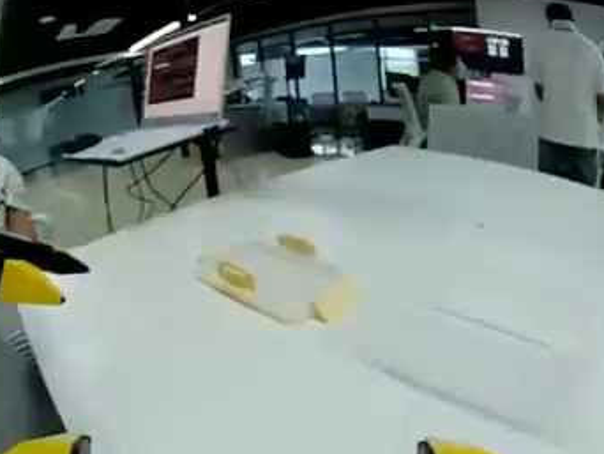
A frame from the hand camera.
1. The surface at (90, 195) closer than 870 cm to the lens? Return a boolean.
true
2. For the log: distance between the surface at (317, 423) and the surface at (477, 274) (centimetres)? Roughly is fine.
28 cm
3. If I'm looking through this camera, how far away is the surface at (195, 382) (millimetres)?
270 mm
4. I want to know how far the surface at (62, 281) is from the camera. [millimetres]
452 mm
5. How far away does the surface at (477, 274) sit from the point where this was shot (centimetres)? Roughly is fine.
41 cm
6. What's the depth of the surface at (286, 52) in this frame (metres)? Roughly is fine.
5.38 m
